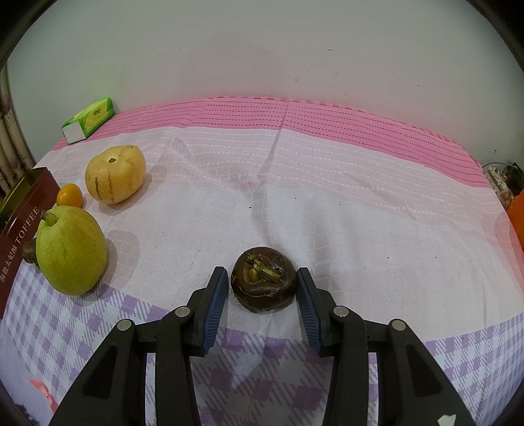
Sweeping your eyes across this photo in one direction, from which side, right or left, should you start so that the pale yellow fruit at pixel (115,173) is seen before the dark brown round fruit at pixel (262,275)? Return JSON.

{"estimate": "left"}

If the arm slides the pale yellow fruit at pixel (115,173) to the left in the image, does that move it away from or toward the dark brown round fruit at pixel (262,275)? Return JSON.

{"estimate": "away from"}

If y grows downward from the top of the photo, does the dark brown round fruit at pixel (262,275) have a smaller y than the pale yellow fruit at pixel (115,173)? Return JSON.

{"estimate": "no"}

